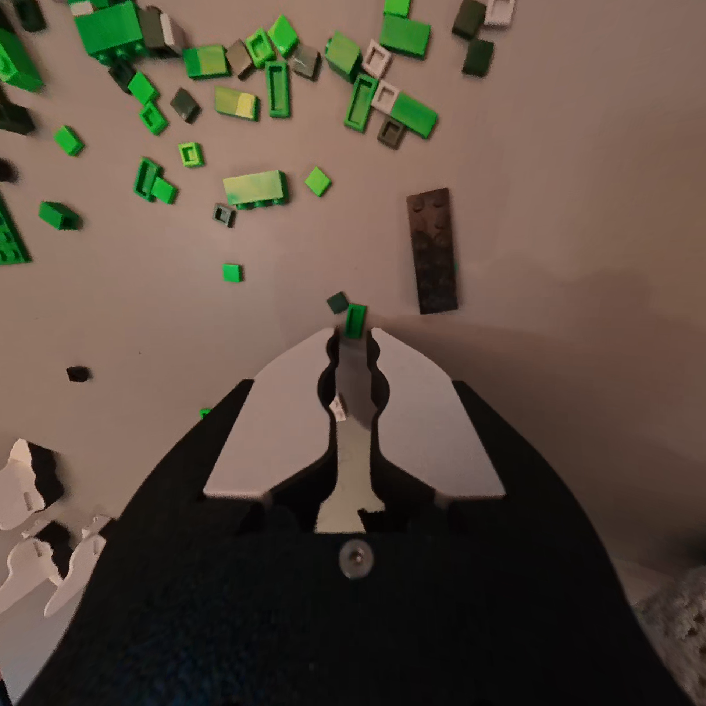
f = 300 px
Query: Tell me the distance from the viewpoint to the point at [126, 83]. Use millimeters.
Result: About 114mm from the camera.
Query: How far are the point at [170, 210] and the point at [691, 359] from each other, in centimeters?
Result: Around 24.3cm.
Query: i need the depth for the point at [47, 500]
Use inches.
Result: Close to 10.0in.
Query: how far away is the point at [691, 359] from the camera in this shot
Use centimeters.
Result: 13.1cm from the camera.
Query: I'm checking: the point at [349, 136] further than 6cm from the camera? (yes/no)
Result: Yes.
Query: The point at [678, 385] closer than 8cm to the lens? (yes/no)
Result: No.
